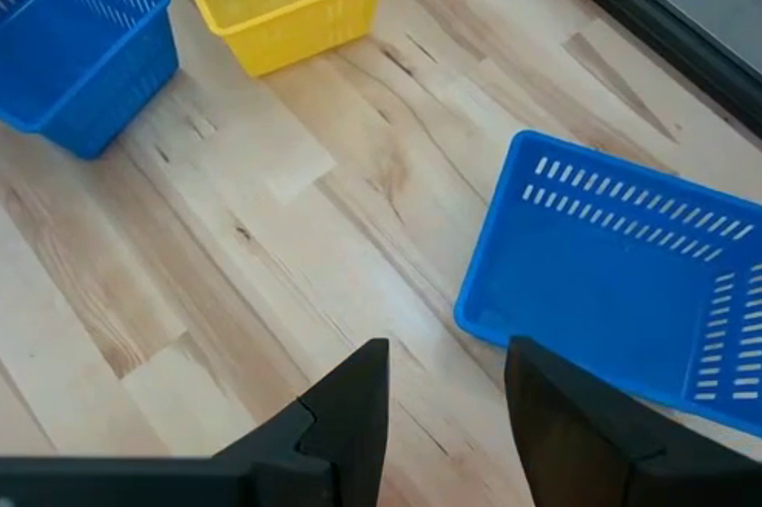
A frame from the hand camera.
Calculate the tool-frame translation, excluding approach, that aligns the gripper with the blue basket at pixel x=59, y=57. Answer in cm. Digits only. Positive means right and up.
[-24.4, 7.4]
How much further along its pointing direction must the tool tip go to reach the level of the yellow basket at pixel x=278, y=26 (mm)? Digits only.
242
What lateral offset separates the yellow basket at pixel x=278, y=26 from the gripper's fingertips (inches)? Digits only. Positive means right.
-3.3
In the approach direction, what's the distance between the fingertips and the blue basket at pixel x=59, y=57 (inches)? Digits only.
10.9
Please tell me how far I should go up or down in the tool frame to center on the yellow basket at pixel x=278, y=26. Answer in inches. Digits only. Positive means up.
3.5
